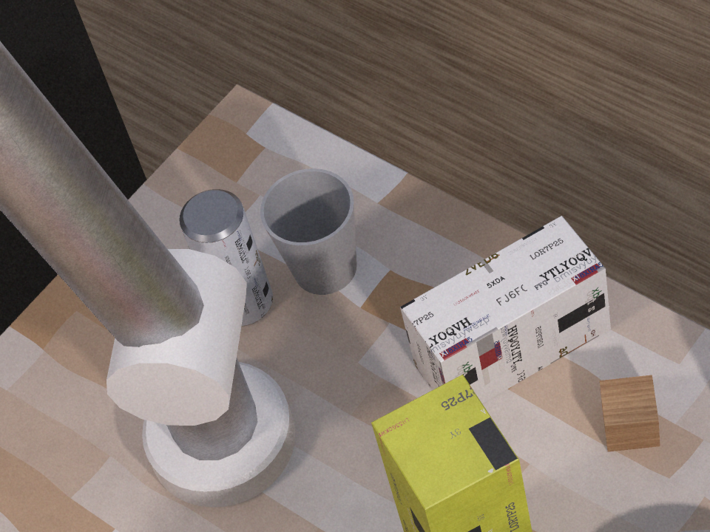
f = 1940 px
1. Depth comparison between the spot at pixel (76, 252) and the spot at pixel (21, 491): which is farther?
The spot at pixel (21, 491) is the more distant one.
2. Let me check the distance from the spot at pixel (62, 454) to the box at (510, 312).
Straight line: 0.4m.
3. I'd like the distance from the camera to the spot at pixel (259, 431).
Roughly 1.6m from the viewpoint.
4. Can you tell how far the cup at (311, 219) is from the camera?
I'd estimate 1.7m.
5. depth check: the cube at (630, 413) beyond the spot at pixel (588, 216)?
nope
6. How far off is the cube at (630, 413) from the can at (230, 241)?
Straight line: 0.3m.
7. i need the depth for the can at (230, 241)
About 1.6m from the camera.
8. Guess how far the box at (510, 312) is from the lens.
Somewhere near 1.5m.
